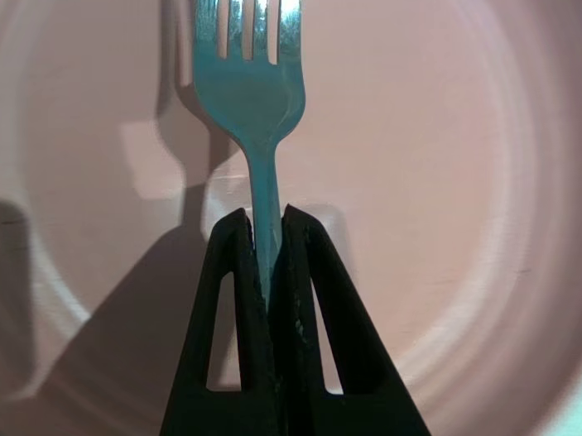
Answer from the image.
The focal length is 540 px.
Input: Is it the case that the pink plate @ <429, 198> is closer to the camera than pixel <252, 141>? (yes/no)
Output: no
Input: Q: distance between the silver fork @ <250, 89> and pixel <517, 414> (cm)? Round it. Just the number.
Output: 13
Input: Say the depth of the silver fork @ <250, 89>. Report lengths in cm. Round it. Just the number.
Output: 14
Input: i need the depth for pixel <517, 414>
Report lengths in cm. Round it. Just the number.
Output: 17
Input: For pixel <224, 60> and pixel <382, 232>, whose distance to the camera is larger?
Output: pixel <382, 232>
